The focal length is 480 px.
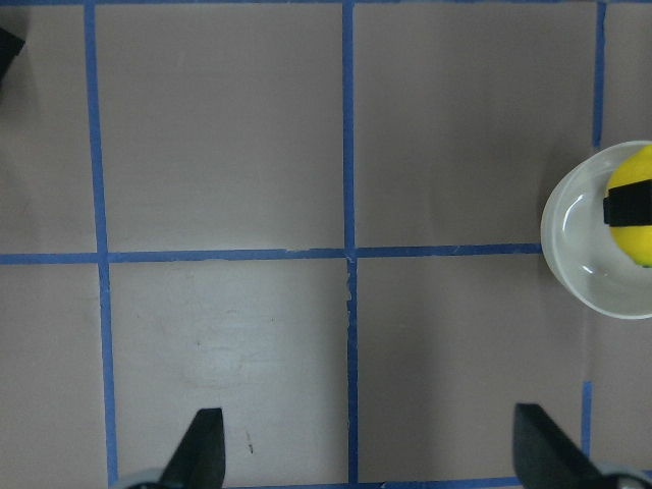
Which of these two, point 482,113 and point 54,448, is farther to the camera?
point 54,448

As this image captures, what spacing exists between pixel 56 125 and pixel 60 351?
8.69 inches

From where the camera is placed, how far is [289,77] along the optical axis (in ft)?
1.464

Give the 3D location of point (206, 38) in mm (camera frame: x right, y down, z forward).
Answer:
(-118, -190, 440)

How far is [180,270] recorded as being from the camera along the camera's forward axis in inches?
18.34

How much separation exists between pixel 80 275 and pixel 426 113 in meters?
0.369

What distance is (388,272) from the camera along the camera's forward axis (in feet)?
1.550

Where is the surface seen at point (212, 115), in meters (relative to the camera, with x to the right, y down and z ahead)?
(-0.115, -0.120, 0.449)

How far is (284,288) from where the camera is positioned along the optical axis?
1.545 feet

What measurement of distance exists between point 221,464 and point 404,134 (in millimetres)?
375

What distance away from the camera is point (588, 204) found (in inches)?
18.27

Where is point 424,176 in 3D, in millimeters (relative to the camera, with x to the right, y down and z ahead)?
(87, -64, 461)

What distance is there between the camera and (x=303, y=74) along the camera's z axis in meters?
0.446

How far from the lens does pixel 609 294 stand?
0.473 meters

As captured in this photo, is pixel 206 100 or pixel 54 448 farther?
pixel 54 448

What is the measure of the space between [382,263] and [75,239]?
0.299 m

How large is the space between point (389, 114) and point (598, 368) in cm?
33.6

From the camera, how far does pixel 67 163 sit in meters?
0.451

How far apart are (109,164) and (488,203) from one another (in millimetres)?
366

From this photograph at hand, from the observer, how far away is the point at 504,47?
44.7 centimetres
